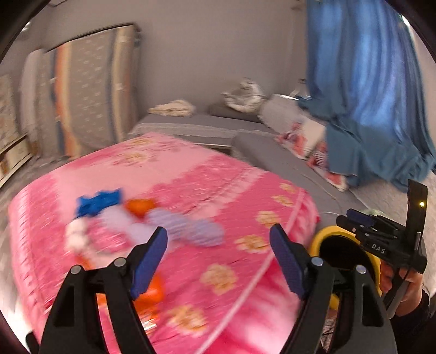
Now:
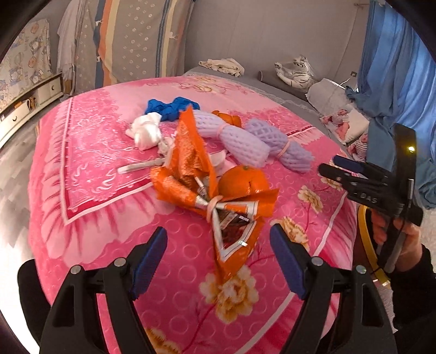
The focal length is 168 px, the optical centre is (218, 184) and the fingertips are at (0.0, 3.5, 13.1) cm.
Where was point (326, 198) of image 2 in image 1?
[242, 269]
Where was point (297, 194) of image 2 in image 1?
[200, 278]
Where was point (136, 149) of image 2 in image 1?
[72, 254]
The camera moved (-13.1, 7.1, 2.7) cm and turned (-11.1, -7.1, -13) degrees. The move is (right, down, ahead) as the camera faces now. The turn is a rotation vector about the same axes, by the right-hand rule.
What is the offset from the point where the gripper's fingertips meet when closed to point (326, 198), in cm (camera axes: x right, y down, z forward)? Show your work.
In image 1: (242, 269)
Lens distortion: too large to triangulate
Depth ≈ 22.4 cm
Right of the camera ≈ 16.9 cm
Down from the camera ≈ 2.2 cm
From the fingertips = (right, down, depth) − fingertips = (16.9, 2.2, 22.4) − (0.0, 3.5, 13.1) = (16.9, -1.3, 9.3) cm
Would closing now pinch that exact spot? no
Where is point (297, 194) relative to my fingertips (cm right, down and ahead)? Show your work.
In image 1: (200, 278)
Lens distortion: too large to triangulate
Depth ≈ 21.5 cm
Right of the camera ≈ 10.9 cm
Down from the camera ≈ 1.3 cm
From the fingertips = (right, down, depth) − fingertips = (10.9, 1.3, 21.5) − (0.0, 3.5, 13.1) = (10.9, -2.2, 8.4) cm
Would closing now pinch that exact spot? no
